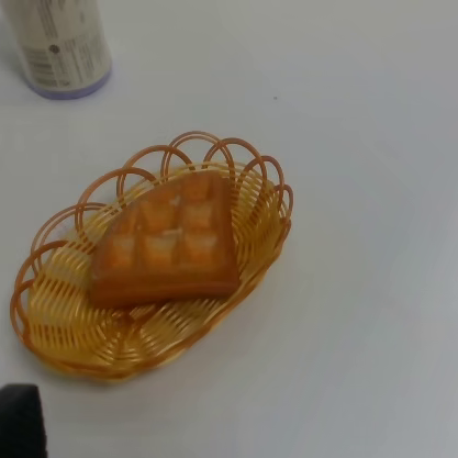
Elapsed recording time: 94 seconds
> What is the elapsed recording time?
The elapsed recording time is 94 seconds.
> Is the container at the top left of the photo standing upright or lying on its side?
It is standing upright.
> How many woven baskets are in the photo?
There is one woven basket.
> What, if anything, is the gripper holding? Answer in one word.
Nothing
> how far till the fingertips are even with the waffle at [165, 241]
(Unit: millimetres)
252 millimetres
